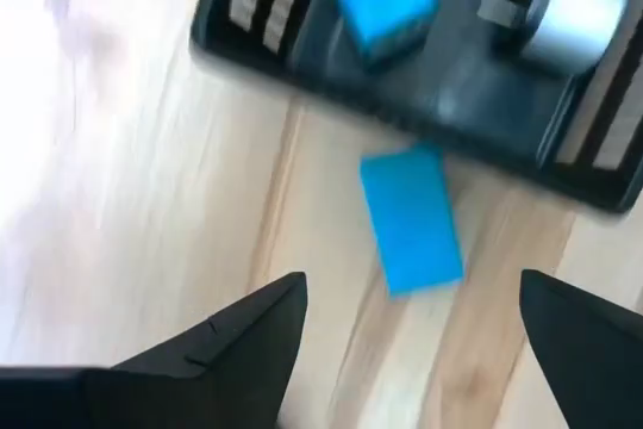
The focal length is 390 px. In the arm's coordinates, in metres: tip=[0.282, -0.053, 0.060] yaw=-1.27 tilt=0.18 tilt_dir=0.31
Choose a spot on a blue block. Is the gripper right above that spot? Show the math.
Blue block: at (410, 234)
Spot straight below the gripper: (404, 239)
Gap right in the picture ≈ 0.003 m
Gap up in the picture ≈ 0.002 m
Picture right, in the arm's axes = (cos(yaw), sin(yaw)) = (cos(-1.27), sin(-1.27)) = (0.296, -0.955)
Picture up, in the arm's axes = (-sin(yaw), cos(yaw)) = (0.955, 0.296)
Move = gap right × picture right + gap up × picture up = 0.003 × (0.296, -0.955) + 0.002 × (0.955, 0.296) = (0.003, -0.002) m
New position = tip + move = (0.282, -0.053) + (0.003, -0.002) = (0.285, -0.055) m
Length of the move = √(0.003² + (-0.002)²) = 0.004 m
Lined up (within 0.02 m)? 0.004 < 0.02, so yes
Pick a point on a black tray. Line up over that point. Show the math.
Black tray: at (591, 179)
Spot straight below the gripper: (404, 239)
Gap right in the picture ≈ 0.066 m
Gap up in the picture ≈ 0.028 m
Picture right, in the arm's axes = (cos(yaw), sin(yaw)) = (cos(-1.27), sin(-1.27)) = (0.296, -0.955)
Picture up, in the arm's axes = (-sin(yaw), cos(yaw)) = (0.955, 0.296)
Move = gap right × picture right + gap up × picture up = 0.066 × (0.296, -0.955) + 0.028 × (0.955, 0.296) = (0.046, -0.055) m
New position = tip + move = (0.282, -0.053) + (0.046, -0.055) = (0.328, -0.108) m
Length of the move = √(0.046² + (-0.055)²) = 0.072 m
Lined up before moving (within 0.02 m)? 0.072 ≥ 0.02, so no
